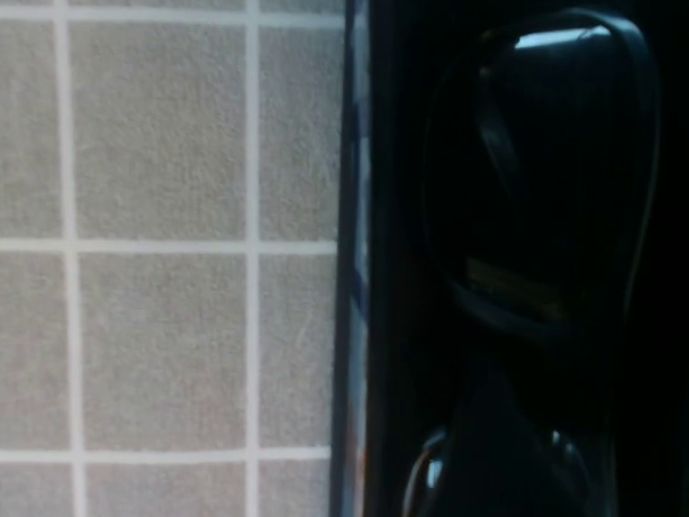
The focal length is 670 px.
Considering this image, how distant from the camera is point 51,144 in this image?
0.146m

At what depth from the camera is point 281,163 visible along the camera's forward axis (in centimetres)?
15.1

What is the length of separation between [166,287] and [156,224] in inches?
0.56

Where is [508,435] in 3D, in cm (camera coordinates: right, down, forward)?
(2.0, 2.1, 8.2)

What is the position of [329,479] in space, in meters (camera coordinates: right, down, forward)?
(-0.003, 0.052, 0.161)

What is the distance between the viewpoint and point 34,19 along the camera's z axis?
0.143 metres

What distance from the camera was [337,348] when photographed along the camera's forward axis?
0.511 feet

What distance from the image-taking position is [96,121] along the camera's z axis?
0.146 metres

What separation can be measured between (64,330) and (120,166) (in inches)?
1.53

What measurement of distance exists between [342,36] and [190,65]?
33mm

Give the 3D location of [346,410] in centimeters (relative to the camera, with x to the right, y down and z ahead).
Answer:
(0.1, 3.5, 15.5)

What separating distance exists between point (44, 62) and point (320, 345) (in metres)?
0.086

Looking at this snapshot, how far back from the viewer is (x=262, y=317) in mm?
155

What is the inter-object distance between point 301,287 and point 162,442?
0.159ft

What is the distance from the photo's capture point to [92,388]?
0.154 m

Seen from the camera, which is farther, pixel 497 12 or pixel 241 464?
pixel 241 464

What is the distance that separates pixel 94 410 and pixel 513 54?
0.119 m

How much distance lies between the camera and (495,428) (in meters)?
0.084

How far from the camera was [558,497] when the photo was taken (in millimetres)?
65
